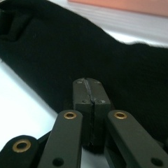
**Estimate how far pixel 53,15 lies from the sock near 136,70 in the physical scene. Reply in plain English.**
Around 0.105 m, point to point.

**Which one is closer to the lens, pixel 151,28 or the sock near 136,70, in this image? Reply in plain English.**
the sock near 136,70

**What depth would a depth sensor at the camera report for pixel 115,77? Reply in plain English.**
Around 0.103 m.

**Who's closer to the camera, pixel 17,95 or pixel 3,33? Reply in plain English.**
Pretty sure it's pixel 17,95.

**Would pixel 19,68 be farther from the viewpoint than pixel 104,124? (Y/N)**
Y

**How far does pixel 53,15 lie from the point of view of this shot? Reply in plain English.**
Around 0.155 m.

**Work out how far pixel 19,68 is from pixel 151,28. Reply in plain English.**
About 0.128 m, straight-line.

